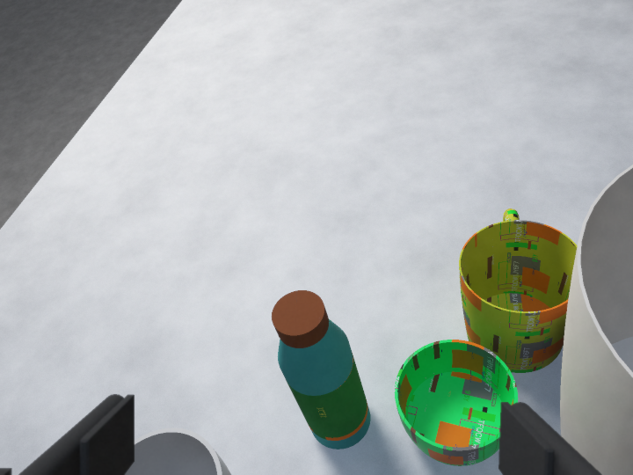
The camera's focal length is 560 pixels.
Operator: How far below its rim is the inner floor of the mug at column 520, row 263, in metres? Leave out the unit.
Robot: 0.078
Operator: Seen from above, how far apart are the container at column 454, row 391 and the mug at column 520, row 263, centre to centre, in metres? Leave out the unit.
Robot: 0.082
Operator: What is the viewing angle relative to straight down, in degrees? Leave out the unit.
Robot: 44
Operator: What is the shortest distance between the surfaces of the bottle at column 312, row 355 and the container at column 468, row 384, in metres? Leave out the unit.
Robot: 0.021
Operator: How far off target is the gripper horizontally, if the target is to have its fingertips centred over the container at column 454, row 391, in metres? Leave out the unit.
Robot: 0.129
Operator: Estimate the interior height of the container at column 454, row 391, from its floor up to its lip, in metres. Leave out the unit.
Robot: 0.034
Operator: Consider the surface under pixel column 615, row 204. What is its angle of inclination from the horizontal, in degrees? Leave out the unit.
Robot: 89
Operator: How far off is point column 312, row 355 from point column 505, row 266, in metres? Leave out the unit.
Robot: 0.187
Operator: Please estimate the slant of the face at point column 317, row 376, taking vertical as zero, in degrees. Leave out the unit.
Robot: 19
